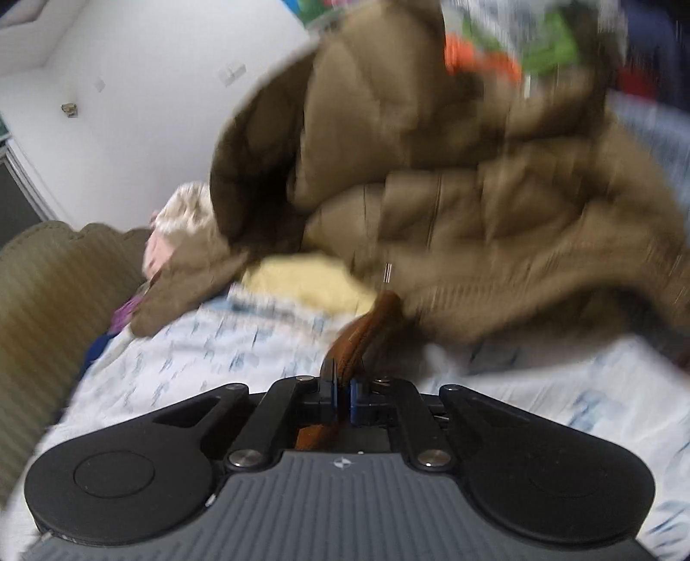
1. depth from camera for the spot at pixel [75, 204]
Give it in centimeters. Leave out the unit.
149.4
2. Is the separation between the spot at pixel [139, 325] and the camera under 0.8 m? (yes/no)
yes
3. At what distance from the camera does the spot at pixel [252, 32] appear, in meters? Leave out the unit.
1.431
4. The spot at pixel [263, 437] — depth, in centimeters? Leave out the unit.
6.3
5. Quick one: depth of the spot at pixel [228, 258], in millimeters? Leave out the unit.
378
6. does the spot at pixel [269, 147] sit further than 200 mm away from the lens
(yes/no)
yes
